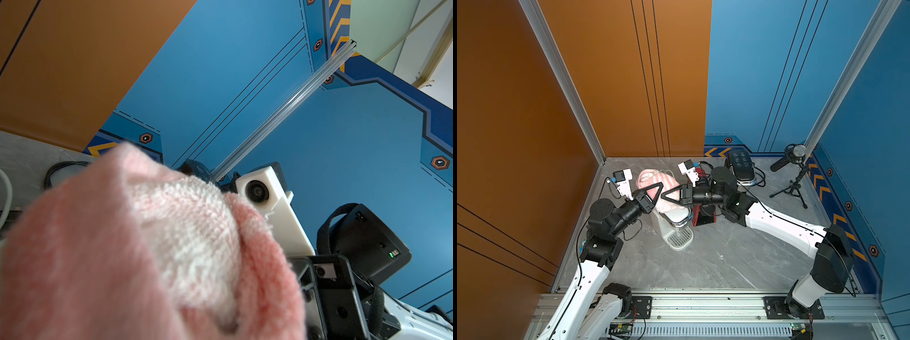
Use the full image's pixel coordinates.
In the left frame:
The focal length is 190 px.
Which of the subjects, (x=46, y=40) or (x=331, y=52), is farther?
(x=331, y=52)

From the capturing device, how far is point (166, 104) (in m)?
0.603

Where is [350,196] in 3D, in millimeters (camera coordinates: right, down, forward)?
(479, 95, 724)

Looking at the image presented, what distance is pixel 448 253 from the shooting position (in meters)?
0.567

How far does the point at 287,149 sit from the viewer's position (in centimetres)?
88.8

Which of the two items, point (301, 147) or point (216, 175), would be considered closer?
point (301, 147)

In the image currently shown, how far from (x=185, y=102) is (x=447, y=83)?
197.1 cm

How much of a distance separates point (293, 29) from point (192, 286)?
2.508 ft

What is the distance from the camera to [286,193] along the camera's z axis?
0.566 feet

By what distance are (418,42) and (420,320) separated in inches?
69.55

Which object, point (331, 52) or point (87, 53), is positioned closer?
point (87, 53)

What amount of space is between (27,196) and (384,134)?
1.056 m

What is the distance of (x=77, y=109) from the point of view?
491mm

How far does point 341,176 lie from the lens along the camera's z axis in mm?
753

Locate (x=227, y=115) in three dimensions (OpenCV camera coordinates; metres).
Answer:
(0.002, -0.208, 0.768)

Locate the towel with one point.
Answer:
(139, 250)

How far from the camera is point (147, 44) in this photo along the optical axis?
0.456 meters

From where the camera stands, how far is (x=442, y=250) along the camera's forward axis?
573mm
